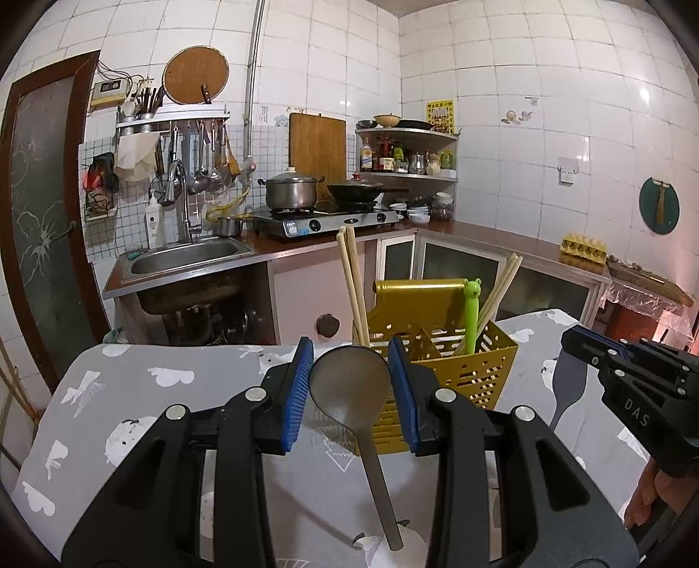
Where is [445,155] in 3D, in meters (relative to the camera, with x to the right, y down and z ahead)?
(0.710, -0.905, 1.755)

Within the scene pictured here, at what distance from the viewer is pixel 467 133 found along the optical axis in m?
1.629

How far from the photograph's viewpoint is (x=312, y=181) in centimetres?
118.5

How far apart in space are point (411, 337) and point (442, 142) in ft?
6.271

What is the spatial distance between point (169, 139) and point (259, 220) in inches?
25.43

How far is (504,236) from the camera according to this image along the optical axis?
1.432 meters

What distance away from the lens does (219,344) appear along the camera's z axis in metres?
1.217

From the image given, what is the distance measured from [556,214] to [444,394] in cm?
184.4

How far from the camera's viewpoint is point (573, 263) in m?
0.952

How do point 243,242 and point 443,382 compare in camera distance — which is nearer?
point 443,382

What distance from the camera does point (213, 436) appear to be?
0.197ft

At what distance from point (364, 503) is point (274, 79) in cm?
179.8

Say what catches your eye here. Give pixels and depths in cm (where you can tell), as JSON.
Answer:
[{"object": "steel spoon", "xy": [350, 385], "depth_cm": 10.5}, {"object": "white wall tiles", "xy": [647, 94]}]

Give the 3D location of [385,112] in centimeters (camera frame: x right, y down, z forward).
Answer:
(29.2, -133.2, 187.3)

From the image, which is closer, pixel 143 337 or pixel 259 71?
pixel 143 337

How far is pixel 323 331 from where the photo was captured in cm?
130.9

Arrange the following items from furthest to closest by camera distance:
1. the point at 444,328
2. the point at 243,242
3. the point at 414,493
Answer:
1. the point at 243,242
2. the point at 444,328
3. the point at 414,493

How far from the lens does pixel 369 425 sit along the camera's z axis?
9.9 centimetres
